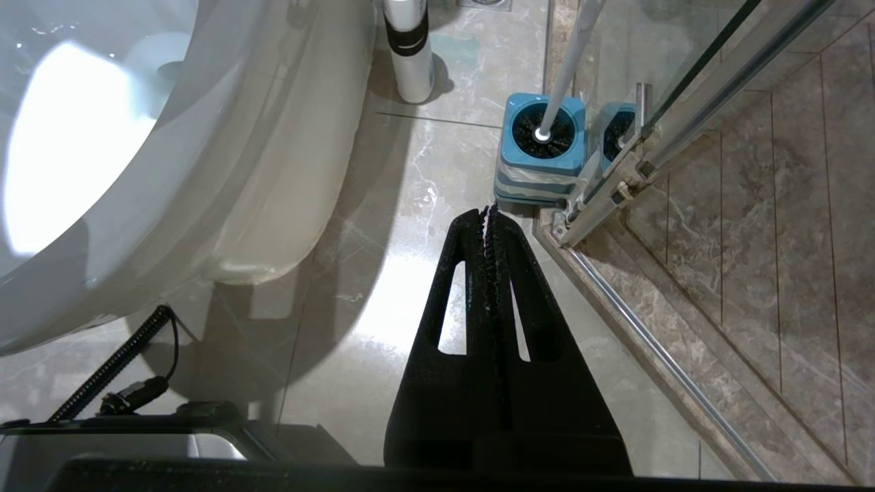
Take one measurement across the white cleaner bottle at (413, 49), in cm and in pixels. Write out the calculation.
True size: about 5.4 cm
Opposite edges: (392, 52), (430, 48)
Apparent size = sqrt((430 - 392)^2 + (52 - 48)^2) = 38 px
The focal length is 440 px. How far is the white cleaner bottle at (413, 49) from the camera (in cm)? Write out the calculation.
Distance from the camera = focal length * true size / apparent size = 440 * 5.4 / 38 = 62.5 cm
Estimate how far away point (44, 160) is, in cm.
43.0
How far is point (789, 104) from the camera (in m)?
0.68
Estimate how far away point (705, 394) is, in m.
0.56
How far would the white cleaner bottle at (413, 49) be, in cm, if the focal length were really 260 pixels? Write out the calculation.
Distance from the camera = focal length * true size / apparent size = 260 * 5.4 / 38 = 36.9 cm
